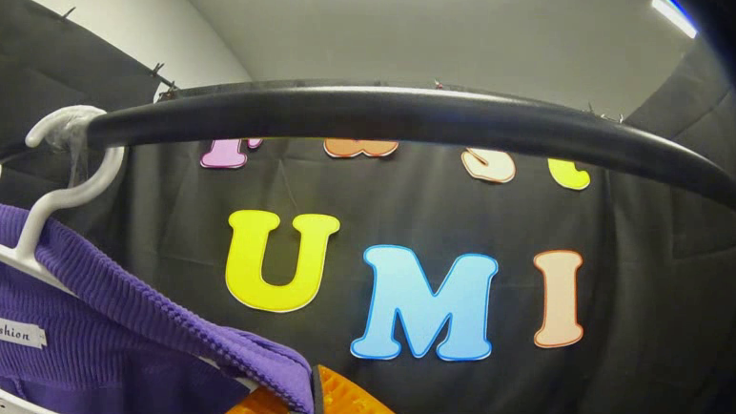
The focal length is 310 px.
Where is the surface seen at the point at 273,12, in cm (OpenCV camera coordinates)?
(-60.4, -167.6, 178.9)

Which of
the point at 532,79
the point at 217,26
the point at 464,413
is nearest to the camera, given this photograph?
the point at 464,413

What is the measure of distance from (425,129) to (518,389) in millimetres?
888

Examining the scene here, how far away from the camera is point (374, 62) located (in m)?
2.486

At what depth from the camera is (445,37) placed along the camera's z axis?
204.4cm

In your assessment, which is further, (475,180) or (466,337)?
(475,180)

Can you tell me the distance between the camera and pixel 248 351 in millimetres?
100

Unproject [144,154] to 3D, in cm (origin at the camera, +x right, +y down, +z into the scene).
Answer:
(-79.3, -24.0, 87.9)

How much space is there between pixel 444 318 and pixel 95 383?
72.8 centimetres

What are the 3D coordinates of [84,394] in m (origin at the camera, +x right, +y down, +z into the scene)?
(-0.143, 0.112, 0.077)

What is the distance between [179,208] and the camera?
0.820 meters

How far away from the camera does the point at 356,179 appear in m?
0.892

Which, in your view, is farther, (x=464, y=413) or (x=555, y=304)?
(x=555, y=304)

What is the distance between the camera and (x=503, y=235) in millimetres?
833

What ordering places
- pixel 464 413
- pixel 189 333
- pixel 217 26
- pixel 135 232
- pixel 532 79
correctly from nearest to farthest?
pixel 189 333, pixel 464 413, pixel 135 232, pixel 217 26, pixel 532 79

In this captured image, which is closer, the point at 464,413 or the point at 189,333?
the point at 189,333

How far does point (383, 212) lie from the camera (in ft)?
2.768

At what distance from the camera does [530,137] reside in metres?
0.082

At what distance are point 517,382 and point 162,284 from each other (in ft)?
3.449

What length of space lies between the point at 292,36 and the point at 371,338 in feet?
8.188

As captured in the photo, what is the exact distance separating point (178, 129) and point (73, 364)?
14.7 cm

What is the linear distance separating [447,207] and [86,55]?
4.690 ft

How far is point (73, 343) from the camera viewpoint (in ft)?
0.269
